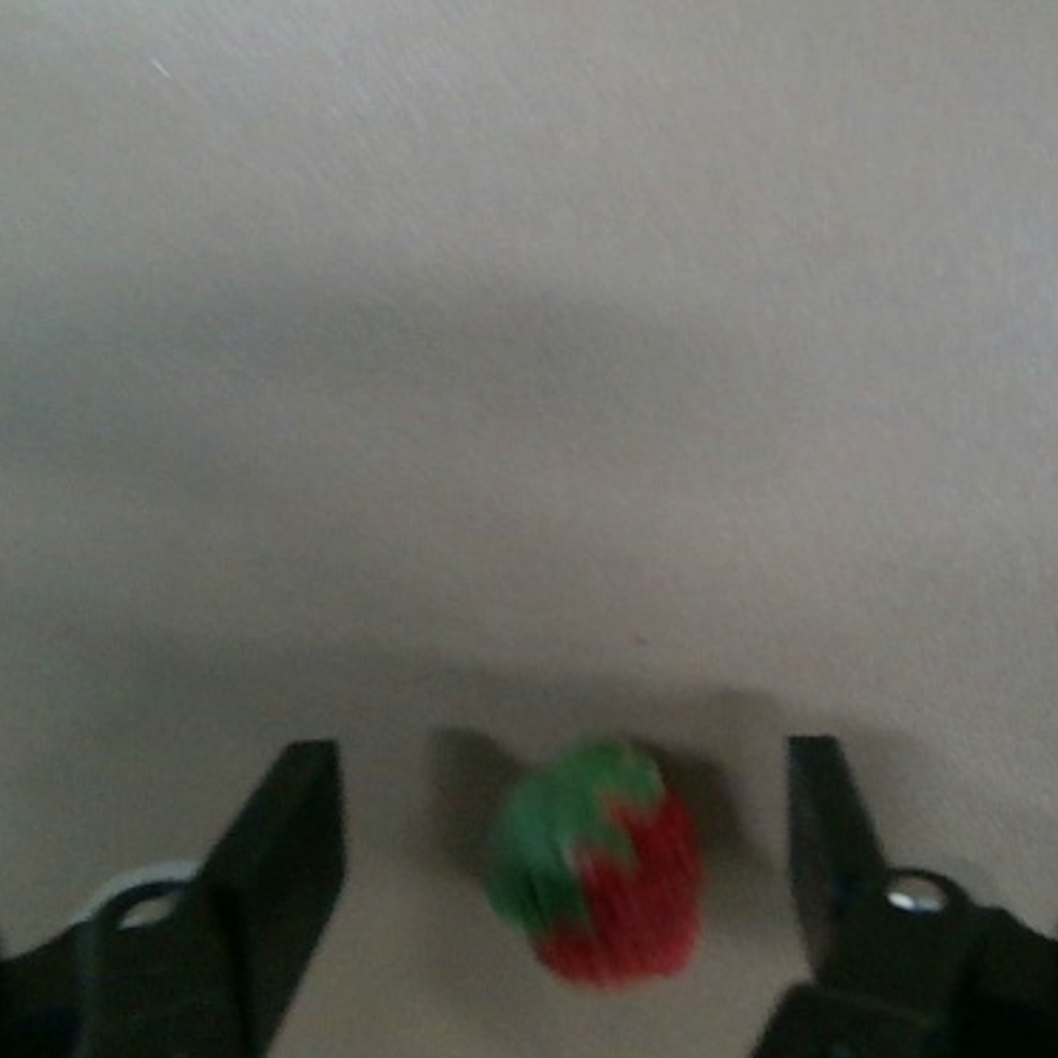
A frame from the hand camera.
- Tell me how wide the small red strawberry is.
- 0.029 m
